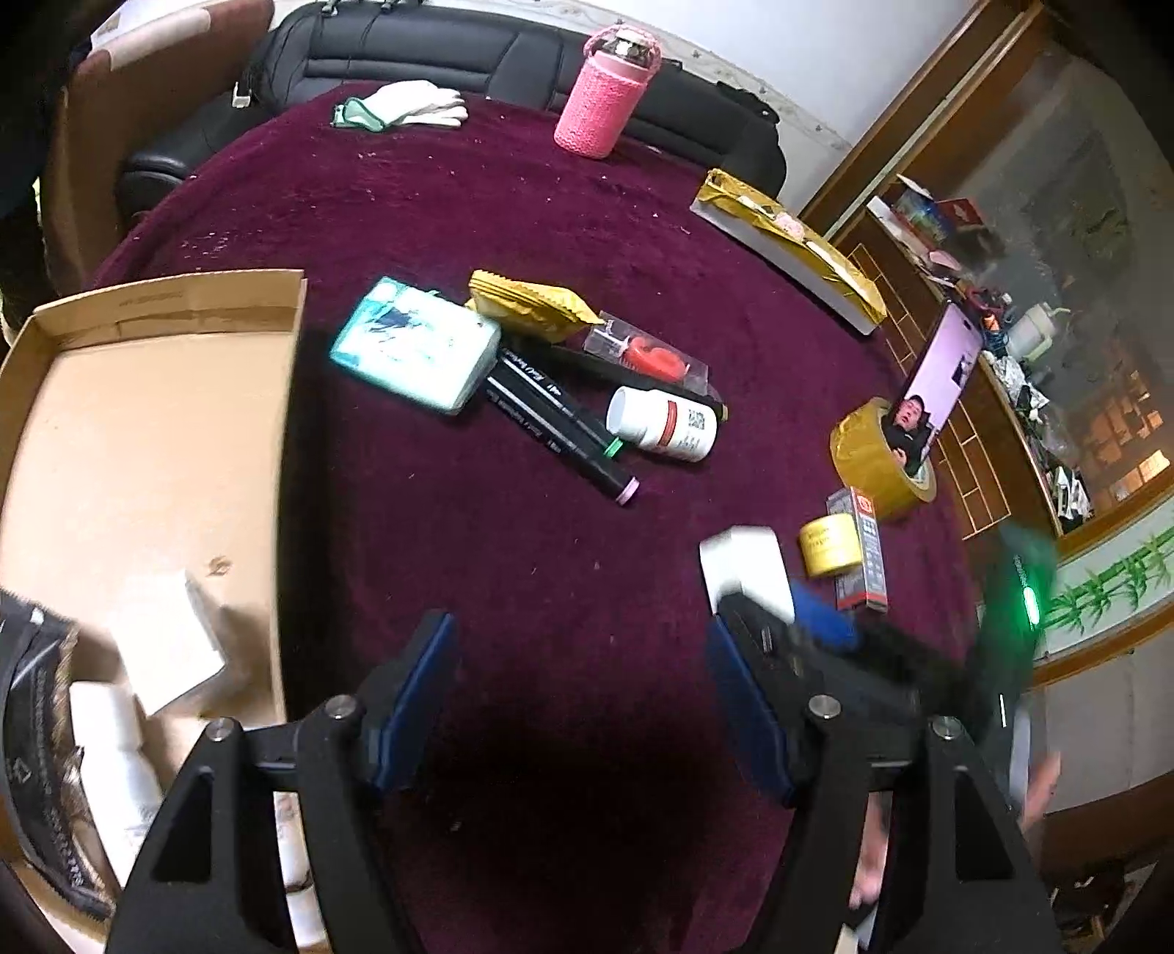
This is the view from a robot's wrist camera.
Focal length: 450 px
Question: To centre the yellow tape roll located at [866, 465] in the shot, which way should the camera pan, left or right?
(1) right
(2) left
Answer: 1

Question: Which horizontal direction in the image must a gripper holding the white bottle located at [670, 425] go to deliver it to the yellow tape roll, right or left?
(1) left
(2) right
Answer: 2

